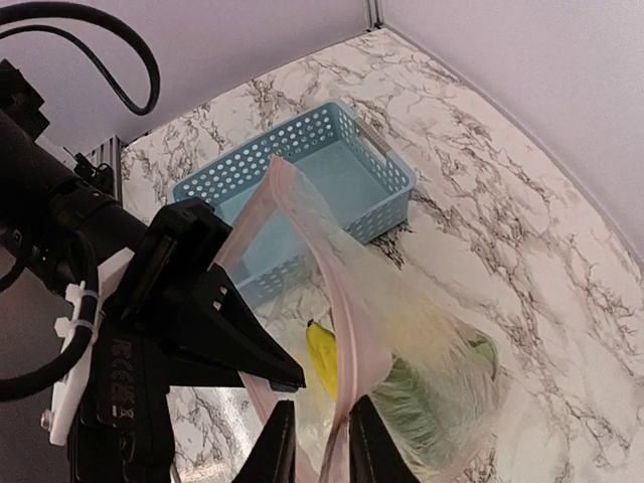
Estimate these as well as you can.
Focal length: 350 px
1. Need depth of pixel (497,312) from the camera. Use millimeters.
Roughly 382 millimeters.
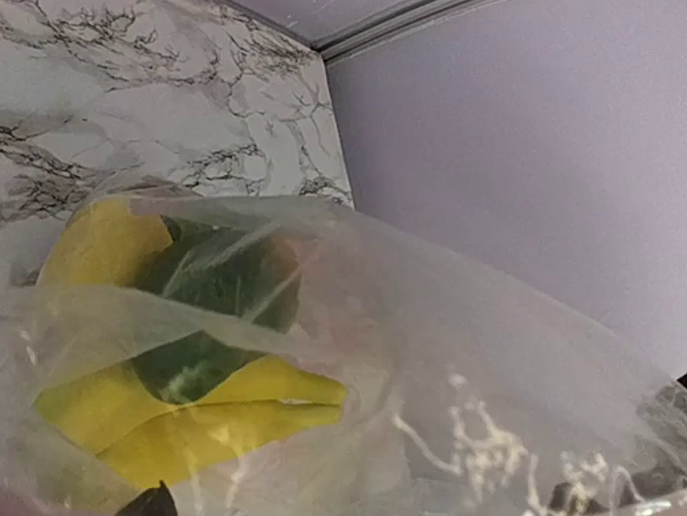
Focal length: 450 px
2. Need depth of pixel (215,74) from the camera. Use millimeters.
Roughly 405 millimeters.
